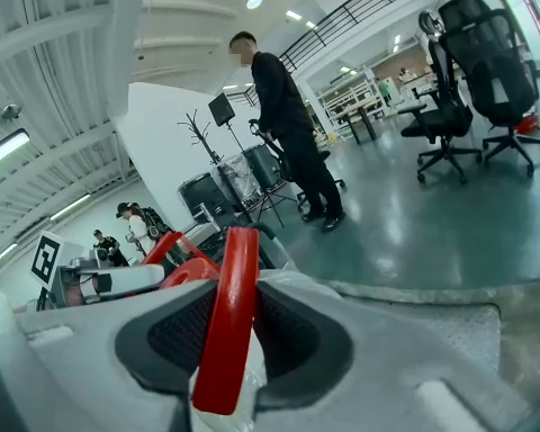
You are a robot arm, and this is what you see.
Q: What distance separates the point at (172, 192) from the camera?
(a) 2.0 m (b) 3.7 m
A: a
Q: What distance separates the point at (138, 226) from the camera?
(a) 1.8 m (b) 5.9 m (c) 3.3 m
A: a
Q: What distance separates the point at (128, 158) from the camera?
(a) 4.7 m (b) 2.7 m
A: b
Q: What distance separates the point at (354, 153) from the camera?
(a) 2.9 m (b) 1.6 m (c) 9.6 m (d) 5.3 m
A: a
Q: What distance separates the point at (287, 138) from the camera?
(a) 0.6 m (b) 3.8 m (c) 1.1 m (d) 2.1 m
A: c
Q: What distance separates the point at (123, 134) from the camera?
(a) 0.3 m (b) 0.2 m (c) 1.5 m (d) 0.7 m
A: c
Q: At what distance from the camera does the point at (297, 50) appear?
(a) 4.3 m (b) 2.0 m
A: a
